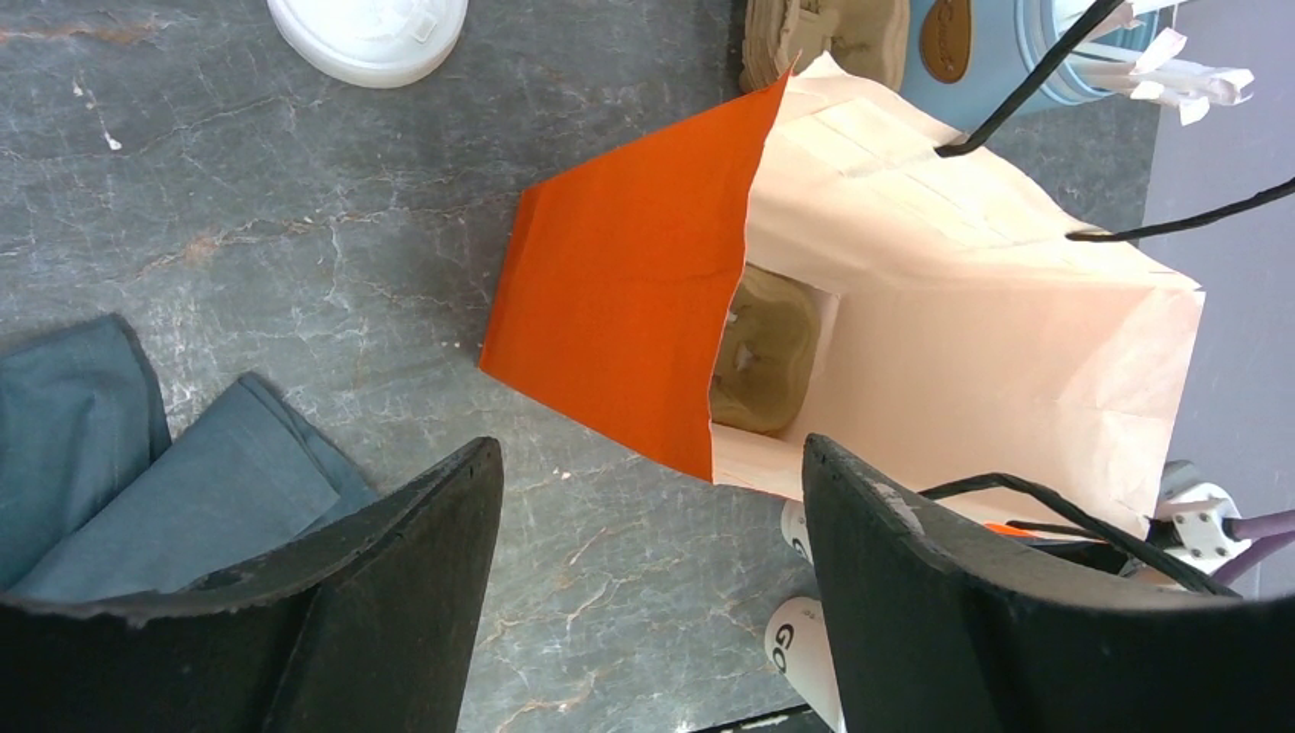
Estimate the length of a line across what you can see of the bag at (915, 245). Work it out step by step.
Real span ≈ 31.0 cm
Opposite edges: (520, 205), (1175, 272)
Apparent span = √((1175 - 520)² + (272 - 205)²) = 658 px
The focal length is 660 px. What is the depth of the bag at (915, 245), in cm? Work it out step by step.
Distance from the camera = focal length × real span / apparent span = 660 × 31.0 / 658 = 31.1 cm
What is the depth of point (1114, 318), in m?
0.28
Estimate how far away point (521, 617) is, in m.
0.43
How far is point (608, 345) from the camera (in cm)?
23.1
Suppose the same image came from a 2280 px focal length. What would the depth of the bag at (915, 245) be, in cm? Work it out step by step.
Distance from the camera = focal length × real span / apparent span = 2280 × 31.0 / 658 = 107.4 cm
